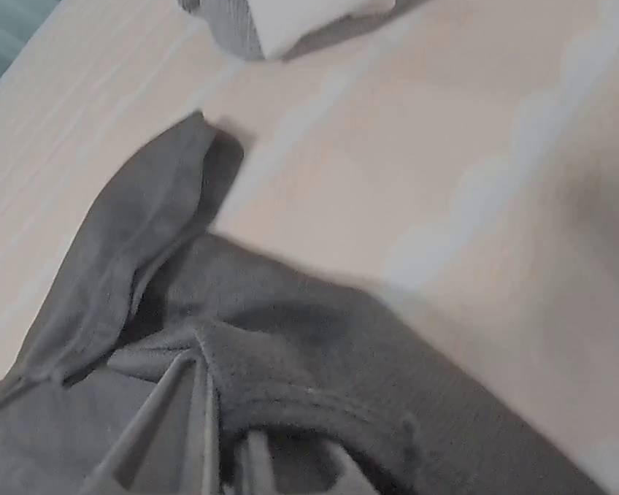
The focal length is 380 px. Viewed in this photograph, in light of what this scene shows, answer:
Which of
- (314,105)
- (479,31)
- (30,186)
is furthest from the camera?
(30,186)

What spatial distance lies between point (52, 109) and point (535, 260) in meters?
0.46

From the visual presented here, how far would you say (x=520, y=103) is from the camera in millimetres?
115

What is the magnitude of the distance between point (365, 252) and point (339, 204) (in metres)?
0.02

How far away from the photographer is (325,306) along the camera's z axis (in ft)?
0.38

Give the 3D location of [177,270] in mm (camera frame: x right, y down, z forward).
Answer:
(-52, 10, 145)

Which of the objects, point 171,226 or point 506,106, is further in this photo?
point 171,226

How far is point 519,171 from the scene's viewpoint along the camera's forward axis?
110mm

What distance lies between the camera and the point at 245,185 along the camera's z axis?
0.523 ft

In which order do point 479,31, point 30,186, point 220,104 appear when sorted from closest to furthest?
point 479,31 → point 220,104 → point 30,186

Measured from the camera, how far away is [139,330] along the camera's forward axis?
14.7 cm

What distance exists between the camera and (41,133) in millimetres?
337

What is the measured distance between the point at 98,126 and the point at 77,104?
0.293ft

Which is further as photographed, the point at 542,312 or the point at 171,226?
the point at 171,226

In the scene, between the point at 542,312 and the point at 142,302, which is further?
the point at 142,302

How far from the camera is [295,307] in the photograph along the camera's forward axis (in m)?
0.12

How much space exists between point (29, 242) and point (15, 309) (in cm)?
5.8

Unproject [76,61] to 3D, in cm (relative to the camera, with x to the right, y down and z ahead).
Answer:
(-28.6, -22.4, 36.9)

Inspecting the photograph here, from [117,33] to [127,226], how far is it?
1.004 feet

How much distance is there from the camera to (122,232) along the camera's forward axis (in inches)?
5.81

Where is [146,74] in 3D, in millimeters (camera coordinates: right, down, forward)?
(-121, -128, 246)

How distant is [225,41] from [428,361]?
0.18 meters

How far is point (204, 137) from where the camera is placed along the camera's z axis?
0.15m
